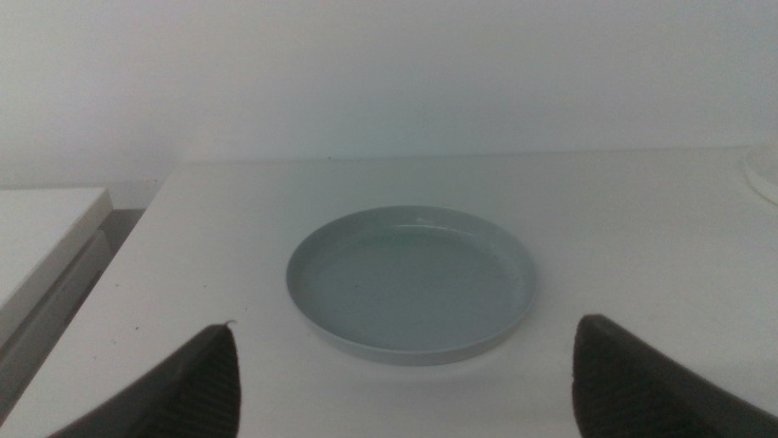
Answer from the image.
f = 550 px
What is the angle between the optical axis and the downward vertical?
approximately 60°
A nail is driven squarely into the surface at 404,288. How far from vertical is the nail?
approximately 1°
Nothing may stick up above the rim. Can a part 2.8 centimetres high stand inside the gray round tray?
no
